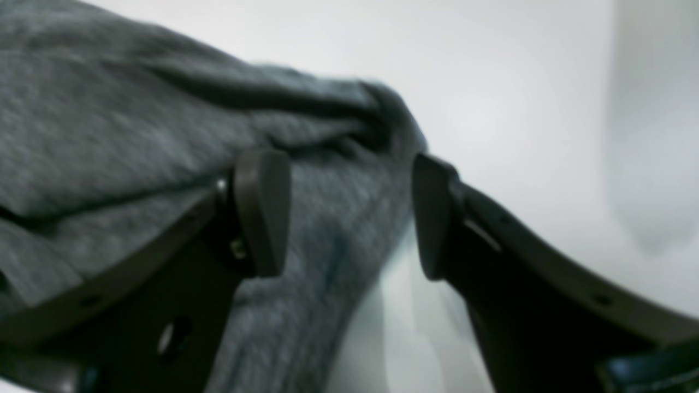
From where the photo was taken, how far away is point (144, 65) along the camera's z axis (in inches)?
5.22

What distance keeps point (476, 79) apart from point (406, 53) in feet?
0.12

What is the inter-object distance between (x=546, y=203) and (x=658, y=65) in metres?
0.11

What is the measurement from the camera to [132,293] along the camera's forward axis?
5.4 centimetres

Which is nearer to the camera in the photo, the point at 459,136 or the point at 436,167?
the point at 436,167

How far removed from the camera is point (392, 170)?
0.429 feet

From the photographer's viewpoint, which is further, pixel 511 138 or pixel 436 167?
pixel 511 138

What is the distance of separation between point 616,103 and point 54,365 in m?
0.23

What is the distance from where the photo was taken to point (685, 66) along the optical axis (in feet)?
0.53

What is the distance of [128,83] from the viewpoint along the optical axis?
13.3cm

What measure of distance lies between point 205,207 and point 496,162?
0.431 ft

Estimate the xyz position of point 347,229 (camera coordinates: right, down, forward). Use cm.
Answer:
(-0.2, 1.4, 12.7)

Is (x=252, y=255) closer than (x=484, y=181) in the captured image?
Yes

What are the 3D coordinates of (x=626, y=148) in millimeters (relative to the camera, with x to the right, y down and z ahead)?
(143, -25, 153)

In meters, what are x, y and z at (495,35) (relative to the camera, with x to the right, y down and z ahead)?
(0.076, -0.085, 0.157)

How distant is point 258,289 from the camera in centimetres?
12.3

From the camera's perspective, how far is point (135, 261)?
2.49 inches

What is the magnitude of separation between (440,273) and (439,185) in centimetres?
2.7

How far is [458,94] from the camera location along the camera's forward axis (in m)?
0.15

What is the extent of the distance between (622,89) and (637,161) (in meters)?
0.04

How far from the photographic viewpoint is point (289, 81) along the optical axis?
129 millimetres
